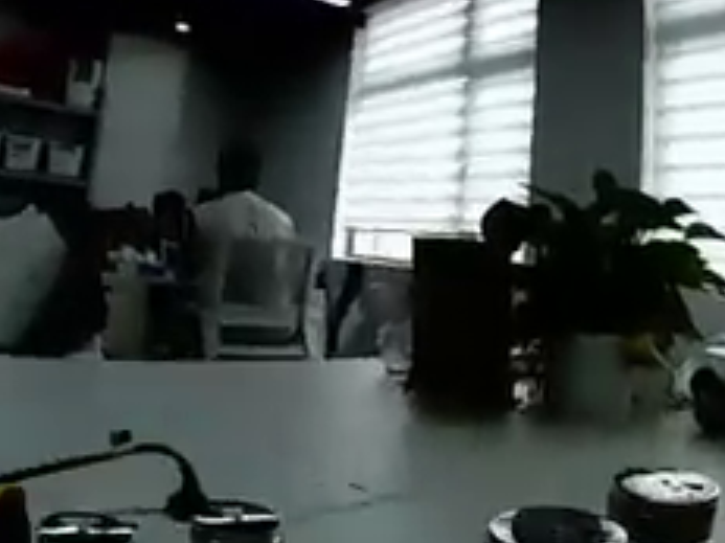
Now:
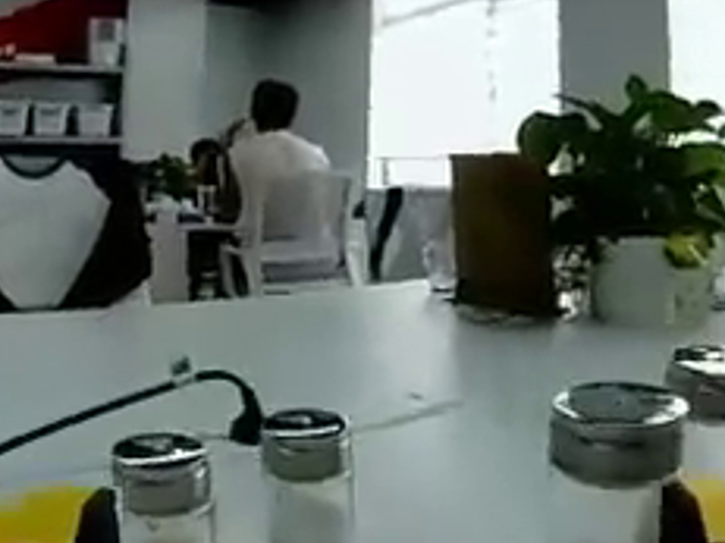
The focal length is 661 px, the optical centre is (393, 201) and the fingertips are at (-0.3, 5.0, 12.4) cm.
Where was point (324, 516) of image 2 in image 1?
out of view
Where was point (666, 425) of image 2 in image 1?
out of view
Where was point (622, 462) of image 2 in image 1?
out of view
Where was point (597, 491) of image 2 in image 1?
out of view
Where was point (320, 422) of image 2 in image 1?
[253, 513]
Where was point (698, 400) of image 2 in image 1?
[638, 526]
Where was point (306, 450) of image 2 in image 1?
out of view
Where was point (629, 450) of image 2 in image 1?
out of view
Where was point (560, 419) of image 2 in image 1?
out of view
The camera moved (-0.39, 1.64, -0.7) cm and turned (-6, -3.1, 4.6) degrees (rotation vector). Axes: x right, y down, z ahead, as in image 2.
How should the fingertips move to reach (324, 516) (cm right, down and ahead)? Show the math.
Same point in image 1: out of view, so can't triangulate
Estimated depth ~ 28.6 cm
Right of the camera ~ -3.2 cm
Down from the camera ~ 14.9 cm
From the fingertips = (right, down, depth) - fingertips = (-3.2, 14.9, 28.6) - (-0.3, 5.0, 12.4) = (-2.9, 9.9, 16.2) cm
If I closed now, would that point be between the fingertips? no
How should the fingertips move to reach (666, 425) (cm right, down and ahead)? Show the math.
Same point in image 1: out of view, so can't triangulate
Estimated depth ~ 21.0 cm
Right of the camera ~ 9.7 cm
Down from the camera ~ 7.9 cm
From the fingertips = (right, down, depth) - fingertips = (9.7, 7.9, 21.0) - (-0.3, 5.0, 12.4) = (10.0, 2.9, 8.6) cm
If I closed now, would that point be between the fingertips? no
